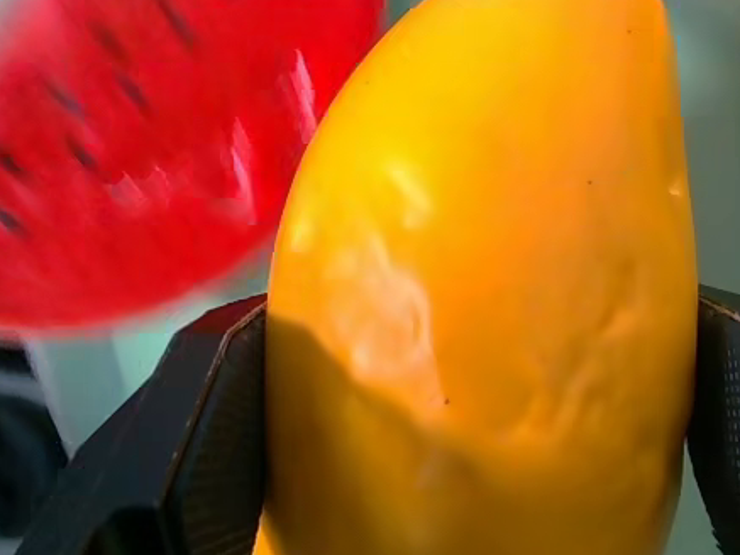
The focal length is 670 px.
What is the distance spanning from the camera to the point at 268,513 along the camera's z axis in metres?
0.083

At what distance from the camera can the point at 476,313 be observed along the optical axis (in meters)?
0.067

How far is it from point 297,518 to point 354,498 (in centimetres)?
1.0

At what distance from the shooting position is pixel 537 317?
67 millimetres

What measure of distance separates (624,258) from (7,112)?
0.431 feet

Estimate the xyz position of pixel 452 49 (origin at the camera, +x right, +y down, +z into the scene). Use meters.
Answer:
(0.009, -0.026, 0.075)

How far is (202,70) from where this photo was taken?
155 mm

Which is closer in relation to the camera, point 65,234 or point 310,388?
point 310,388

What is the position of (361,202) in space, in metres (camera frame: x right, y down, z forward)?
(-0.001, -0.008, 0.073)

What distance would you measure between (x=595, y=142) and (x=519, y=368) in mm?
25

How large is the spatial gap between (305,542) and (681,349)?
1.89 inches

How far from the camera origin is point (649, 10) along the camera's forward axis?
7.9 cm

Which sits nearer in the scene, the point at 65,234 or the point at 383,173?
the point at 383,173

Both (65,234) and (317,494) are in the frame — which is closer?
(317,494)

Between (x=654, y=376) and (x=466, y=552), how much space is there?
2.7cm

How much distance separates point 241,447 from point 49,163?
105 millimetres

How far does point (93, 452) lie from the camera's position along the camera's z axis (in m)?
0.064

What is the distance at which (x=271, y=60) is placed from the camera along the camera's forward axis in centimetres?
15.9

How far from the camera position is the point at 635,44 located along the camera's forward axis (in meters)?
0.075

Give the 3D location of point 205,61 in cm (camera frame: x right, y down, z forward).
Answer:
(-3.8, -5.0, 15.5)

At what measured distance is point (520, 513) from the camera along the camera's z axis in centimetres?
6.7
